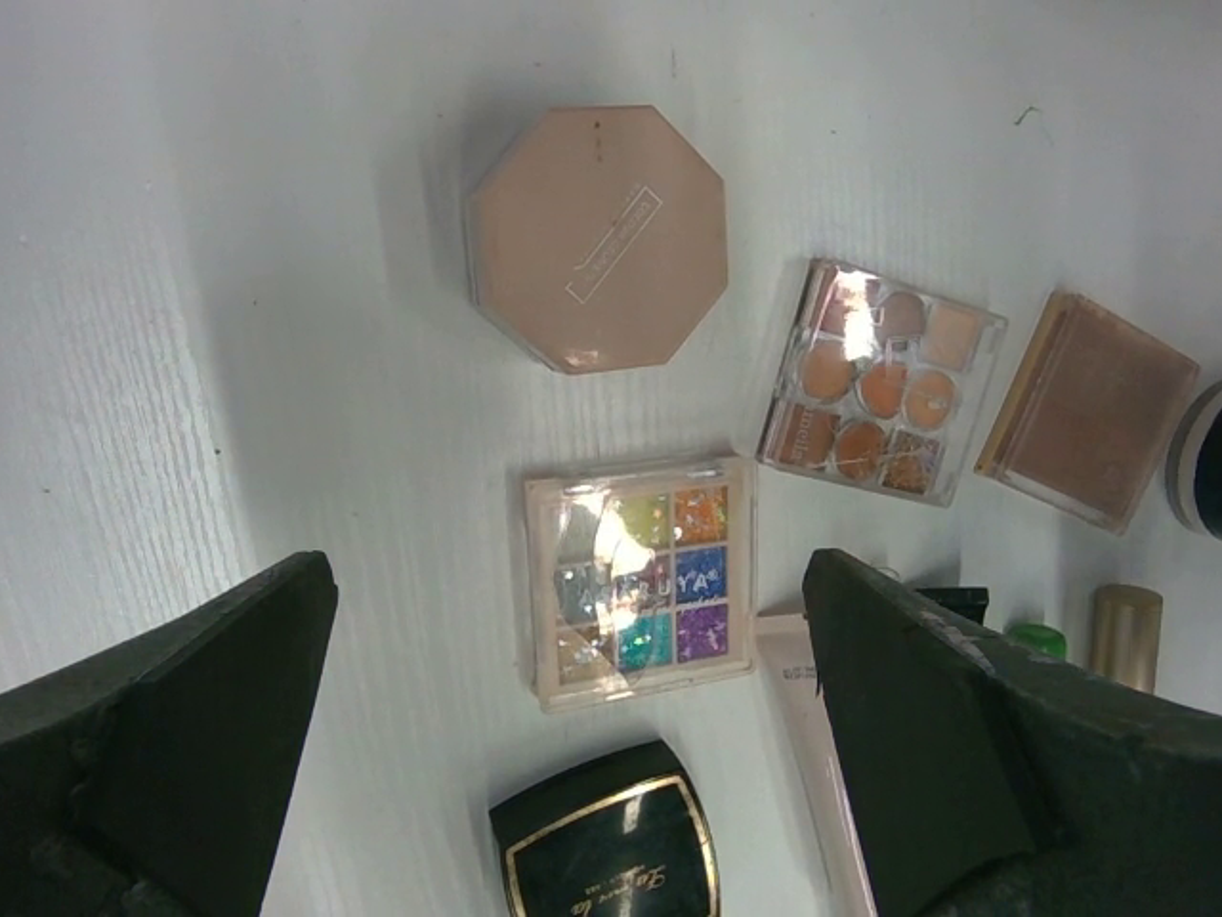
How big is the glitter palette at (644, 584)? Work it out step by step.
Actual size ≈ 7.1 cm
Opposite edges: (638, 466), (650, 690)
Apparent size = √((650 − 638)² + (690 − 466)²) = 224 px
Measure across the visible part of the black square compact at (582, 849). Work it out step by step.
Actual size ≈ 6.6 cm
Opposite edges: (500, 866), (706, 824)
Apparent size = √((706 − 500)² + (866 − 824)²) = 210 px
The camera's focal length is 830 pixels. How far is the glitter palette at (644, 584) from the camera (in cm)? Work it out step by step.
Distance = focal length × actual size / apparent size = 830 × 7.1 / 224 = 26.3 cm
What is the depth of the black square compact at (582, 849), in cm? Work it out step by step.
Distance = focal length × actual size / apparent size = 830 × 6.6 / 210 = 26.1 cm
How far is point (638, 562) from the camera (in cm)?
24.8
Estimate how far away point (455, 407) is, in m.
0.23
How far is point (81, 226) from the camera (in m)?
0.19
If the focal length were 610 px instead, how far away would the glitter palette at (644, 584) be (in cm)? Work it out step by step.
Distance = focal length × actual size / apparent size = 610 × 7.1 / 224 = 19.3 cm
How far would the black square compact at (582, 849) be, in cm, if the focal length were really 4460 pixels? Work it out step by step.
Distance = focal length × actual size / apparent size = 4460 × 6.6 / 210 = 140.2 cm
